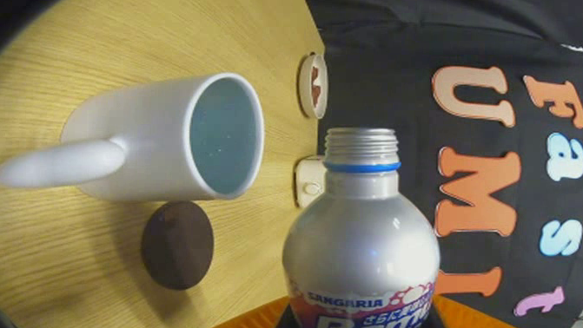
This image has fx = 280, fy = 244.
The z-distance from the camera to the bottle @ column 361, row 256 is 8.5 cm.
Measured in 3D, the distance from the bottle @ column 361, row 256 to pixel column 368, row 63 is 72.5 cm.
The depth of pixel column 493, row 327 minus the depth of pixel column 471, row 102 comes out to -53.2 cm.
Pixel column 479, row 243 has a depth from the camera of 56.0 cm.
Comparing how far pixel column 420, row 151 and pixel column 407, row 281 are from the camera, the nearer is pixel column 407, row 281.
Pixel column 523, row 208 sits 53.2 cm from the camera.
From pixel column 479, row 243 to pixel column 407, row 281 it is 66.4 cm.
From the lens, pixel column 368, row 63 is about 69.5 cm away.
